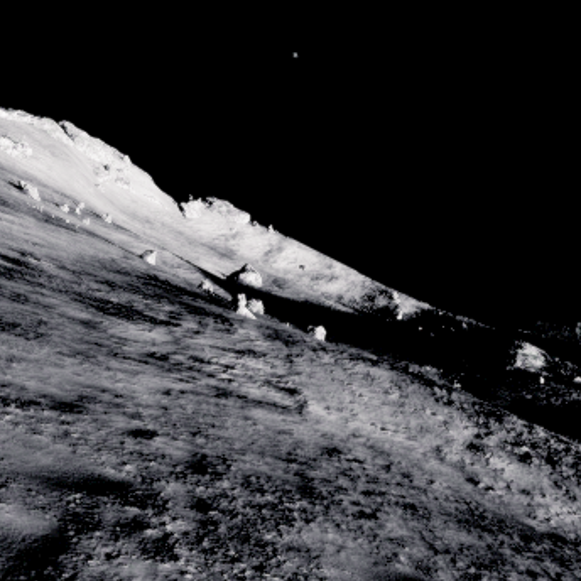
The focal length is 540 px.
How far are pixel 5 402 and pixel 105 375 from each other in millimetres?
3903

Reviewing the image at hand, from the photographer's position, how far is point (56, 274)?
21645mm

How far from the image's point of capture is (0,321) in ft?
36.8

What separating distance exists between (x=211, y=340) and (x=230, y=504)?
1521 centimetres

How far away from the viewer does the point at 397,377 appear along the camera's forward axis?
2982 centimetres

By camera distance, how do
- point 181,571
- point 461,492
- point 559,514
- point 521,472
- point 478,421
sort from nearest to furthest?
point 181,571
point 461,492
point 559,514
point 521,472
point 478,421

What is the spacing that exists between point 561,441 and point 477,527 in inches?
736

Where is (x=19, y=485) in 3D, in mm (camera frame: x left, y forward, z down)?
(2603, 5200, 1827)

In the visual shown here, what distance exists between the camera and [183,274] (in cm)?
6512

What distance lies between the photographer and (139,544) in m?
5.23

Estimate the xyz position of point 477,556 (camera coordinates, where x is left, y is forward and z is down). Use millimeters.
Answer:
(-3103, 10265, 4444)

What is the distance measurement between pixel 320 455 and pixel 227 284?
206 feet

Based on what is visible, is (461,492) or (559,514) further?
(559,514)

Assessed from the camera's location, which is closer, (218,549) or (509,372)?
(218,549)

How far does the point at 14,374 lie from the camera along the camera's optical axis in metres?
8.34

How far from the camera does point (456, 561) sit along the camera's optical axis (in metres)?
9.41

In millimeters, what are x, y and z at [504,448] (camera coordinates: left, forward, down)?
(-8654, 24363, 6311)

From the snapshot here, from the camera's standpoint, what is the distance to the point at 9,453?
18.8 feet

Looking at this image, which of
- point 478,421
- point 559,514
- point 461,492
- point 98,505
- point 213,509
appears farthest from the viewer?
point 478,421

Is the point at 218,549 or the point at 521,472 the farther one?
the point at 521,472

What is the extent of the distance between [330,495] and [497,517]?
283 inches

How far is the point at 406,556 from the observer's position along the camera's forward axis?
27.9ft

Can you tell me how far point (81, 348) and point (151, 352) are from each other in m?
3.98
